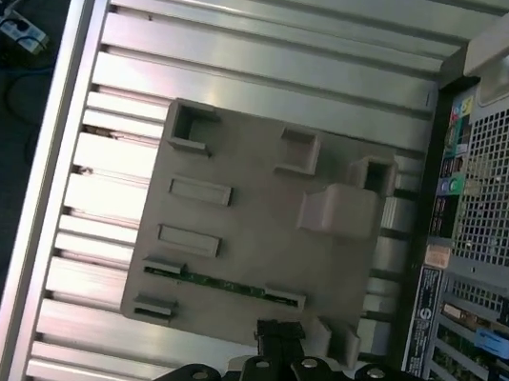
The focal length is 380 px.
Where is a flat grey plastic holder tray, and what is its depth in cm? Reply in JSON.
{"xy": [238, 173], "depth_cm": 34.8}
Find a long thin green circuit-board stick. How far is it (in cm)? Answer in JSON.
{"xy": [223, 286], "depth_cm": 34.0}
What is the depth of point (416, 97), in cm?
36.2
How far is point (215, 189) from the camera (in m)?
0.34
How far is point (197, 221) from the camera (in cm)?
34.4
